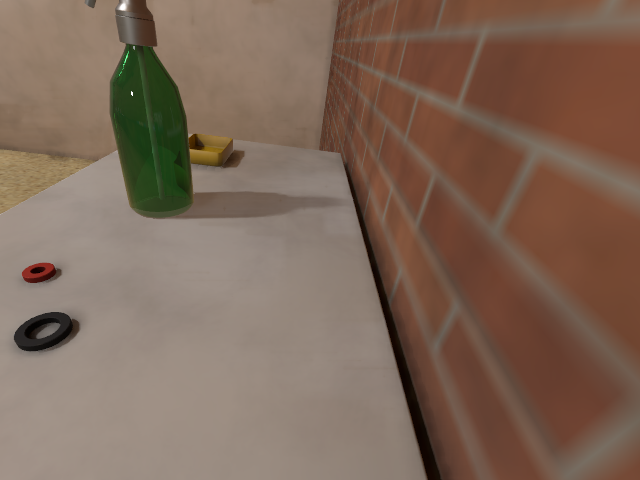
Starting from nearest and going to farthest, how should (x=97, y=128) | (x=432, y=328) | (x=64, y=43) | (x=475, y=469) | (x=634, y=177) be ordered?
1. (x=634, y=177)
2. (x=475, y=469)
3. (x=432, y=328)
4. (x=64, y=43)
5. (x=97, y=128)

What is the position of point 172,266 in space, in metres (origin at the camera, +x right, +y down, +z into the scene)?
(-0.193, 0.035, 0.403)

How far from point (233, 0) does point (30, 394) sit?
7.710 ft

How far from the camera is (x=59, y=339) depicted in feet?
0.95

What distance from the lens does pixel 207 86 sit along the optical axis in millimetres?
2178

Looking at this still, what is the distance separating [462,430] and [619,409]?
5.12 inches

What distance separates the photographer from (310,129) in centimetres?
235.2

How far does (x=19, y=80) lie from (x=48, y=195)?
252.2 cm

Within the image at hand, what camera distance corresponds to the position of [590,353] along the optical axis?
0.14 meters

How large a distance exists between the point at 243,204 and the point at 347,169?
43.3cm

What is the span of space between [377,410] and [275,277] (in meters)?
0.20

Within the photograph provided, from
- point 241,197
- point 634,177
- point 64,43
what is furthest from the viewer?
point 64,43

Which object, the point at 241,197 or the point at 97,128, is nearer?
the point at 241,197

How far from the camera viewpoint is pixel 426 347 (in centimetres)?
30.7

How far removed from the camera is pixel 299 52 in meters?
2.08

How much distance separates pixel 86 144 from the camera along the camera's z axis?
2373 mm

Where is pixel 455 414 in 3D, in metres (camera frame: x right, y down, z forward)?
(0.109, 0.140, 0.247)

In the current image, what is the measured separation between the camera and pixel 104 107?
223.5cm

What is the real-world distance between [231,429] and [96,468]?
91 mm

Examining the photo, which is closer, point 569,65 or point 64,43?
point 569,65

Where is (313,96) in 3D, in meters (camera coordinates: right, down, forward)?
(-0.047, -1.039, 2.228)

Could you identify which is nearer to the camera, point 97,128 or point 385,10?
point 385,10

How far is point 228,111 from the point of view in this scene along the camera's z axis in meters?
2.27
